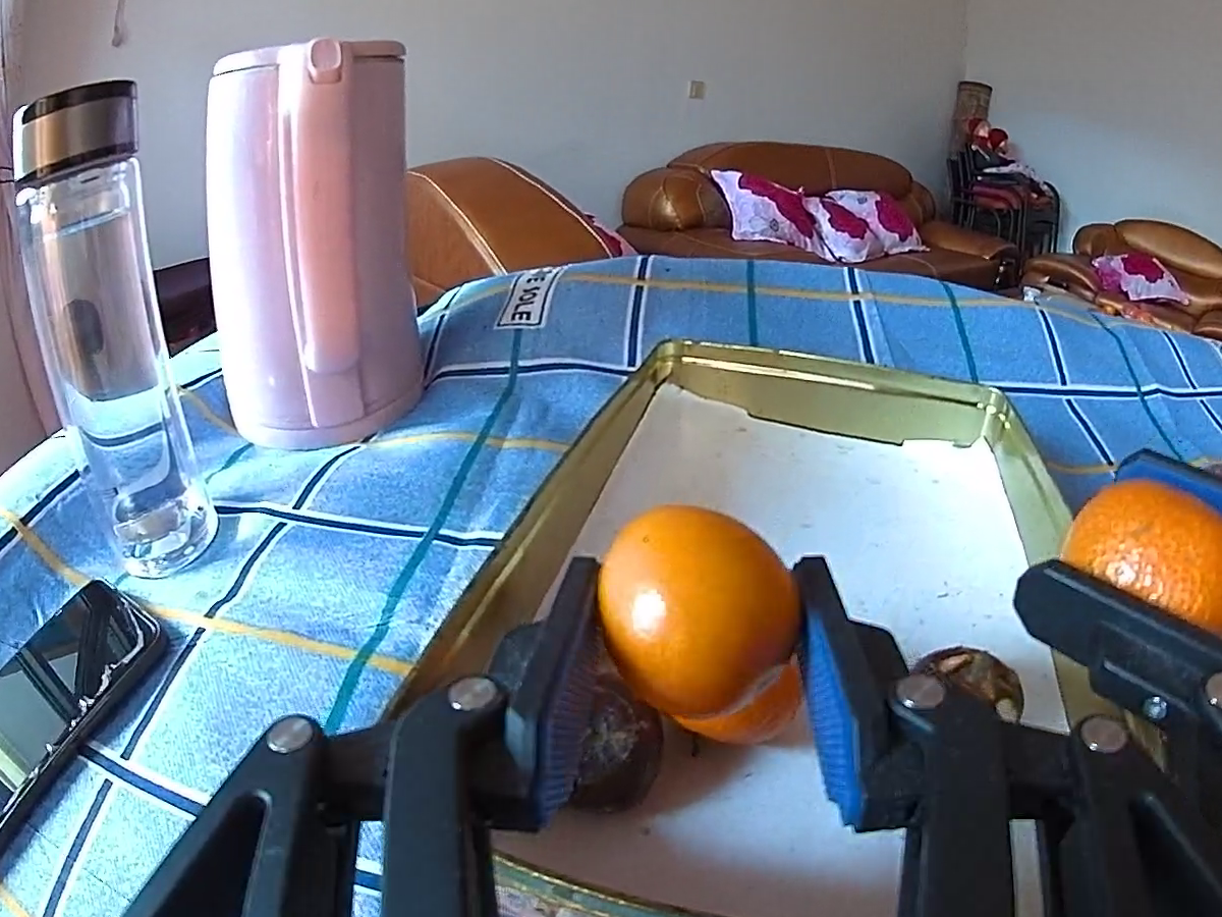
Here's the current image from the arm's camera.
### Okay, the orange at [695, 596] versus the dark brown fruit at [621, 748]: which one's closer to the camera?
orange

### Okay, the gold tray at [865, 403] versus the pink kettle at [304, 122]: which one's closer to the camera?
pink kettle

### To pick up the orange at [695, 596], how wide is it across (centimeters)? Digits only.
3.3

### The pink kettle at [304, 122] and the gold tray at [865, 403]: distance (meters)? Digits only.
0.310

